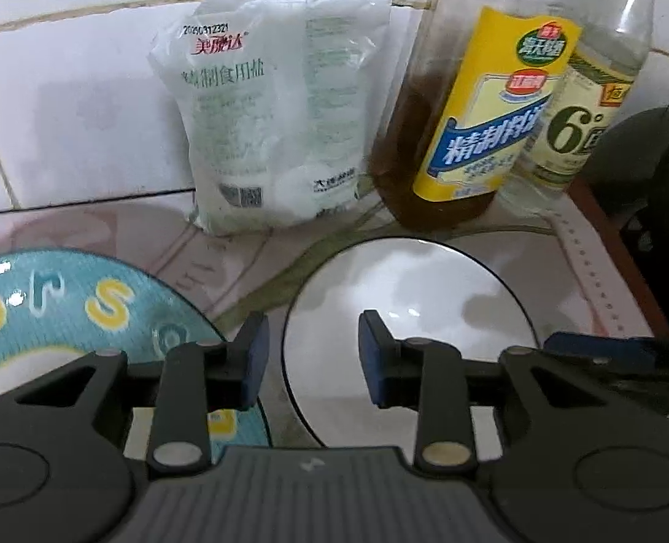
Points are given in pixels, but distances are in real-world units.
The Euclidean distance from point 131,156 to point 281,215 measures 10 cm.
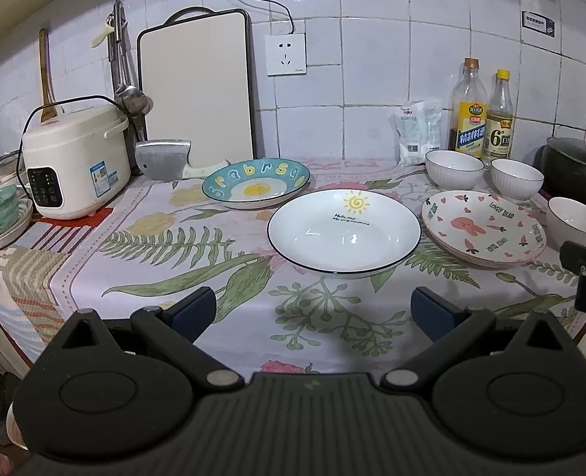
The Euclidean distance from point 510,287 to point 393,322 measures 16 cm.
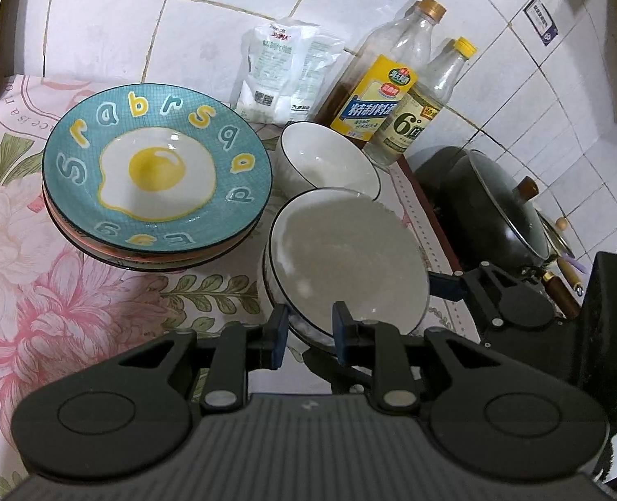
The Euclidean distance from point 314,65 to point 526,46 measures 41 cm.
